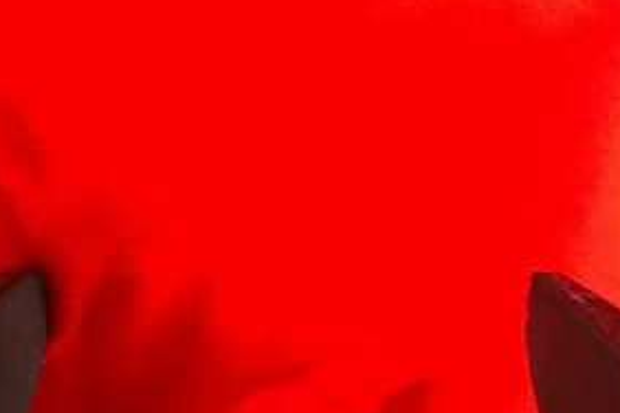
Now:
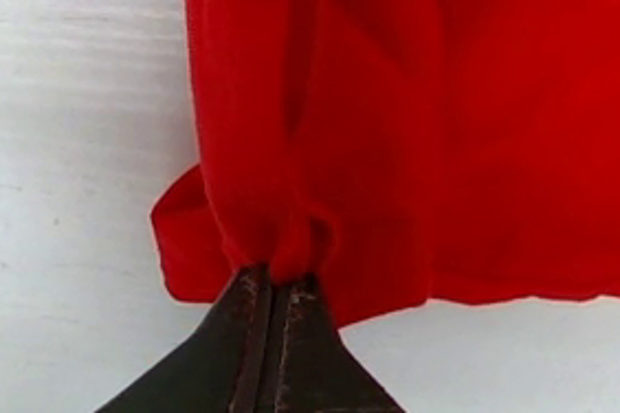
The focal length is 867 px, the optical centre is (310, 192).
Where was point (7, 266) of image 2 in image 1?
out of view
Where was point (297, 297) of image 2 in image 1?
on the gripper
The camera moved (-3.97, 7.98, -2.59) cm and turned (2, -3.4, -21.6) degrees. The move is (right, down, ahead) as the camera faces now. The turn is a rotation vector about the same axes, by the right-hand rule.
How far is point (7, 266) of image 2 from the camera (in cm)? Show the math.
Same point in image 1: out of view, so can't triangulate
Estimated depth ~ 23.0 cm
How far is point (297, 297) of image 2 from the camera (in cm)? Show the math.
Same point in image 1: it moves with the camera, so can't triangulate
Estimated depth ~ 12.5 cm
